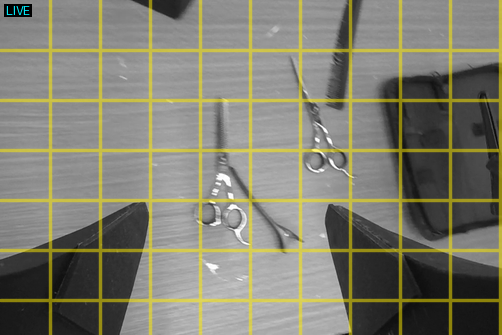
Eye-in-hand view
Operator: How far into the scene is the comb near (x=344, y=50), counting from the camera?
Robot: 399 millimetres
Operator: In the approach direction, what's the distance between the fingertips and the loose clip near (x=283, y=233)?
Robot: 91 millimetres
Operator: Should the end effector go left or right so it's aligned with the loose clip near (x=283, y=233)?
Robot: right
